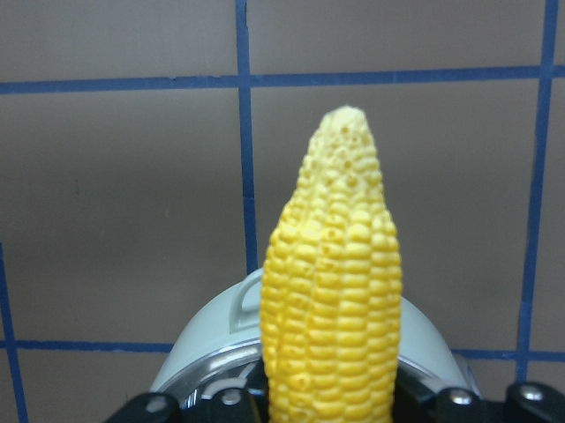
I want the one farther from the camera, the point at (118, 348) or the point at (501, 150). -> point at (118, 348)
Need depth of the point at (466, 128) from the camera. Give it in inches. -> 13.0
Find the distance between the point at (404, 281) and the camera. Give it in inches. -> 14.0
